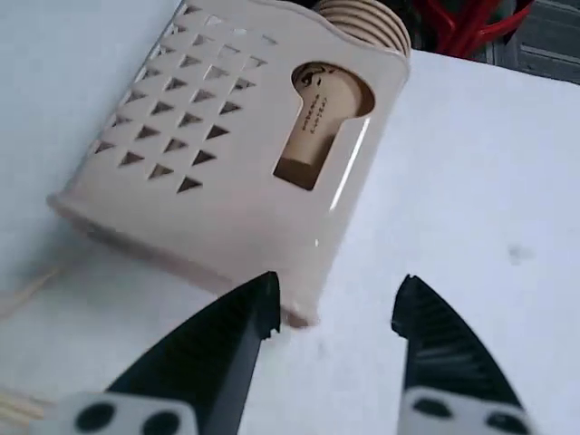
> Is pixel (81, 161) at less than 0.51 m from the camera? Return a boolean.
true
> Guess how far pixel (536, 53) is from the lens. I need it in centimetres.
132.2 cm
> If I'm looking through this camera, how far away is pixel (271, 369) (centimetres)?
24.4 cm
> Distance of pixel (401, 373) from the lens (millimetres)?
254 mm
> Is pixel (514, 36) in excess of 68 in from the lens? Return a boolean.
false
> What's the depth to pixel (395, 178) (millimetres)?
297 mm
